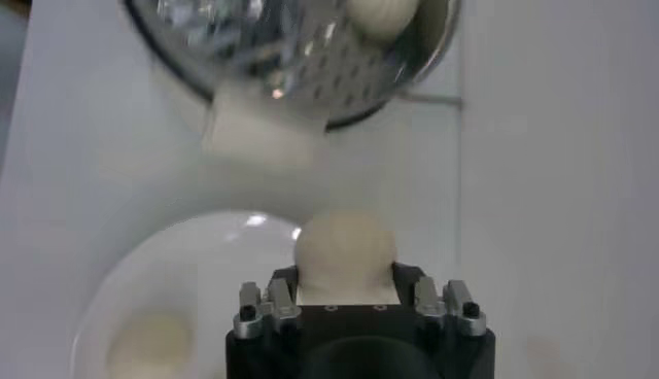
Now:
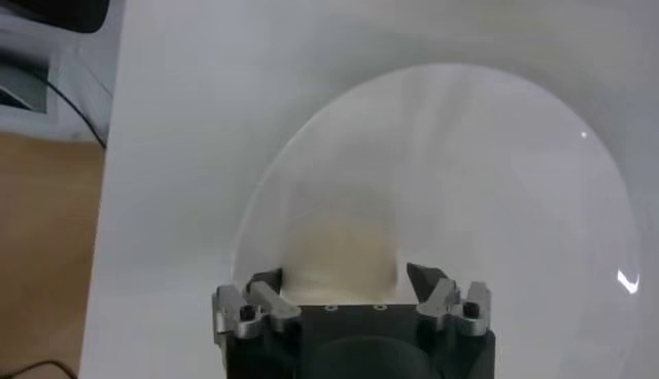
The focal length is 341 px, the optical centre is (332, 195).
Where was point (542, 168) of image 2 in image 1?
[288, 262]
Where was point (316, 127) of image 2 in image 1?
[130, 260]
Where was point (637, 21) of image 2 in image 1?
[345, 167]
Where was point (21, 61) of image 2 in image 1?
out of view
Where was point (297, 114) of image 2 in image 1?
[123, 248]
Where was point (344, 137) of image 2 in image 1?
[151, 262]
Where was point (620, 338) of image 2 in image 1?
hidden
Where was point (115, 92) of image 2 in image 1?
out of view
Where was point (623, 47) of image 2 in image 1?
[339, 183]
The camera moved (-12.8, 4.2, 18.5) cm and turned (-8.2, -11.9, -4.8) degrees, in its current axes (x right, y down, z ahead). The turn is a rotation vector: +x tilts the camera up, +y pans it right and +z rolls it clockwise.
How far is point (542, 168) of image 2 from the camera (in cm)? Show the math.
Match in image 1: (288, 262)
Lens distortion: small
Without the rotation = (288, 262) rotated by (8.2, 11.9, 4.8) degrees = (356, 211)
Shift in x = 356 − 542 = -186 px
Pixels from centre = 356 − 332 = 24 px
Depth = (focal length × move right − pixels from centre × move ahead) ÷ shift = (341 × (-12.8) − 24 × 18.5) ÷ (-186) = (-4364.8 − 444) ÷ (-186) = -4808.8 ÷ (-186) = 25.9 cm
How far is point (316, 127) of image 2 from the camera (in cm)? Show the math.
Match in image 1: (130, 260)
Lens distortion: small
Without the rotation = (130, 260) rotated by (8.2, 11.9, 4.8) degrees = (216, 194)
Shift in x = 216 − 316 = -100 px
Pixels from centre = 216 − 332 = -116 px
Depth = (focal length × move right − pixels from centre × move ahead) ÷ shift = (341 × (-12.8) − (-116) × 18.5) ÷ (-100) = (-4364.8 − (-2146)) ÷ (-100) = -2218.8 ÷ (-100) = 22.2 cm
